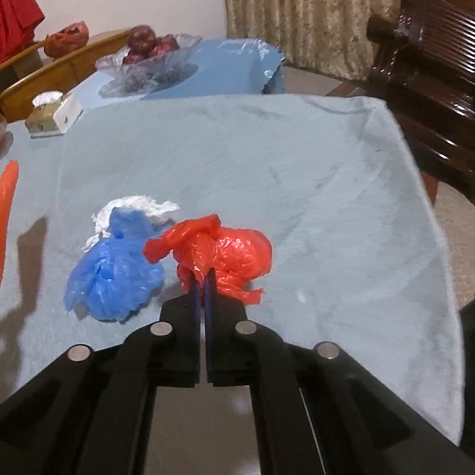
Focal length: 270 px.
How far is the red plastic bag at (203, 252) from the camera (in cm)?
13.6
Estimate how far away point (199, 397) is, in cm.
15.9
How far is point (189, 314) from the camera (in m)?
0.090
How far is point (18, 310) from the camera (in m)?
0.228
